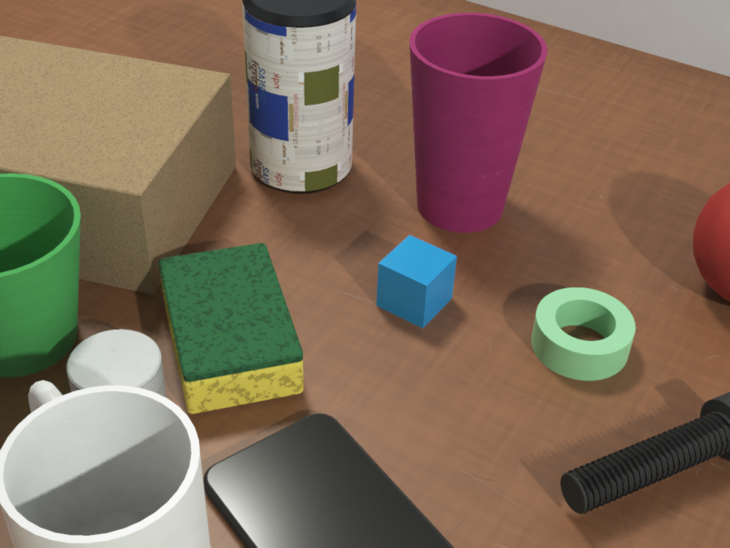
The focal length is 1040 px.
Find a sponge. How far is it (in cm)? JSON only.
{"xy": [230, 328], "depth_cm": 51.9}
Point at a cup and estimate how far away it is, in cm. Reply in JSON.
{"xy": [470, 113], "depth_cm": 56.7}
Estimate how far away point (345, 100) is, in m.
0.626
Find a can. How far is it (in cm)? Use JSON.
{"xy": [300, 91], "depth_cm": 60.4}
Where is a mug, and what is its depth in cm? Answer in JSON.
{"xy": [103, 472], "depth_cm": 44.4}
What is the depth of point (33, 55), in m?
0.641
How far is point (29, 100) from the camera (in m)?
0.600
